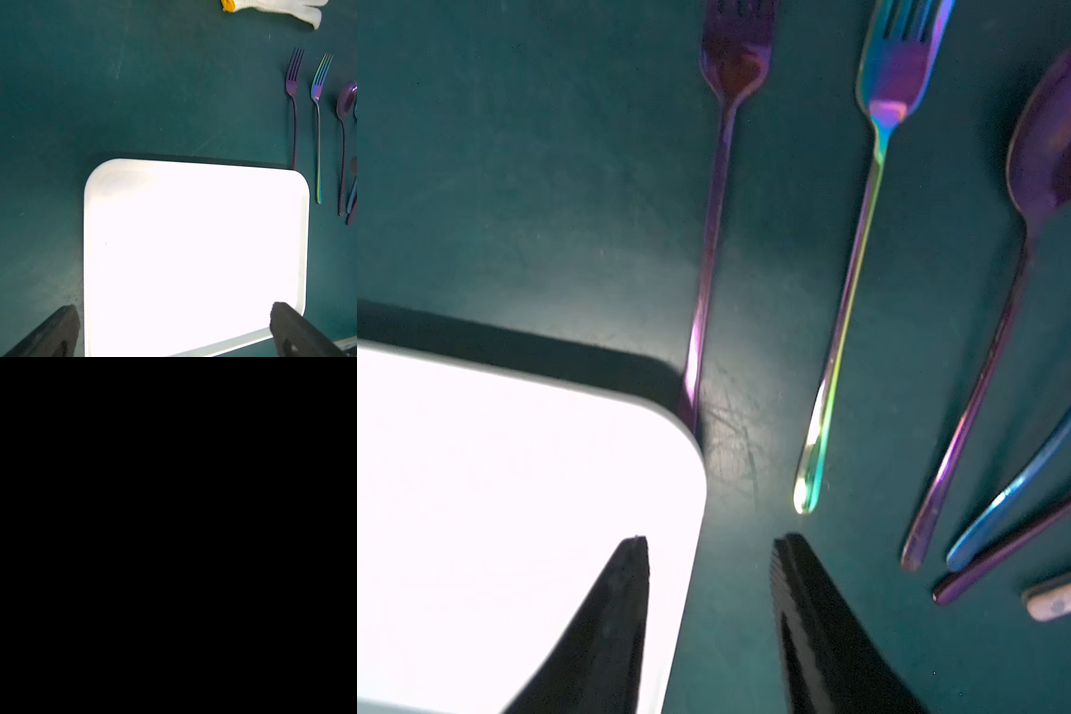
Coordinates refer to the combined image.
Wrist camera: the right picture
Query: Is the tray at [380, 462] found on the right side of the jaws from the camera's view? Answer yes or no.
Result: No
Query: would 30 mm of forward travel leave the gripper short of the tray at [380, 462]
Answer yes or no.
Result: Yes
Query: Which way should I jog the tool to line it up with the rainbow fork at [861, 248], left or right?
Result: Right
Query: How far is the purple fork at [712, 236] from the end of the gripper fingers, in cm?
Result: 10.7 cm
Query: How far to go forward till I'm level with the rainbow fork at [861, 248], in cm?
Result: 8.9 cm
